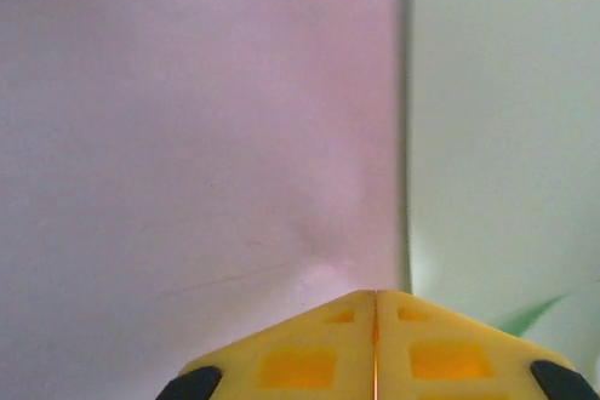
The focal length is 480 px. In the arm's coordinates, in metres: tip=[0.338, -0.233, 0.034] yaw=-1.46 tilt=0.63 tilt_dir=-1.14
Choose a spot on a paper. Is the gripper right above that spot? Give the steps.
Paper: at (535, 83)
Going straight down, the gripper lands at: (336, 280)
Error right in the picture ≈ 0.061 m
Error up in the picture ≈ 0.039 m
Picture right, in the arm's axes = (cos(yaw), sin(yaw)) = (cos(-1.46), sin(-1.46)) = (0.111, -0.994)
Picture up, in the arm's axes = (-sin(yaw), cos(yaw)) = (0.994, 0.111)
Move = error right · picture right + error up · picture up = 0.061 · (0.111, -0.994) + 0.039 · (0.994, 0.111) = (0.046, -0.056) m
New position = tip + move = (0.338, -0.233) + (0.046, -0.056) = (0.384, -0.289) m
Length of the move = √(0.046² + (-0.056)²) = 0.072 m
Lined up (within 0.02 m)? 0.072 ≥ 0.02, so no
